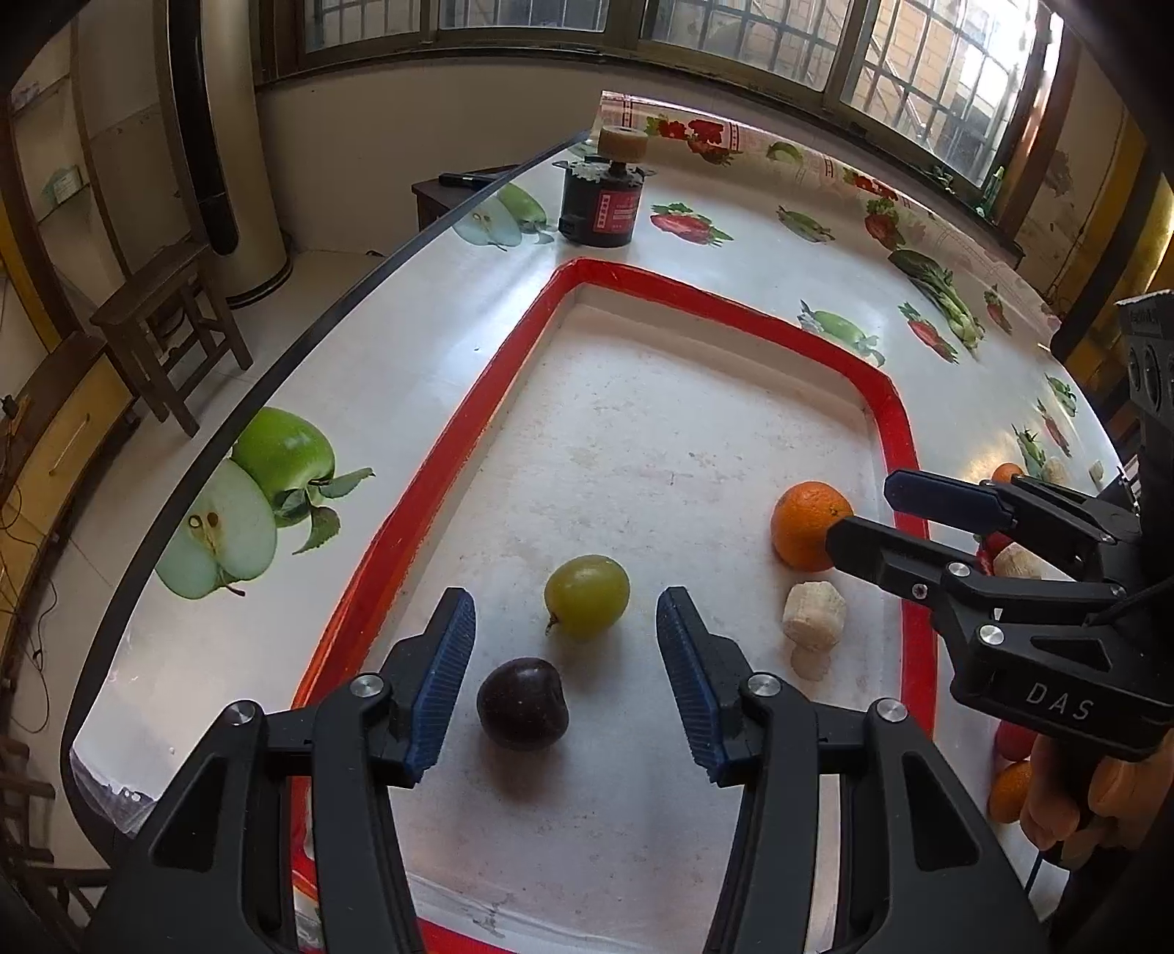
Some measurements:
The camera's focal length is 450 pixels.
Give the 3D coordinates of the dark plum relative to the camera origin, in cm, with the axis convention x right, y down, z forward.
[-1.2, 6.0, 11.5]
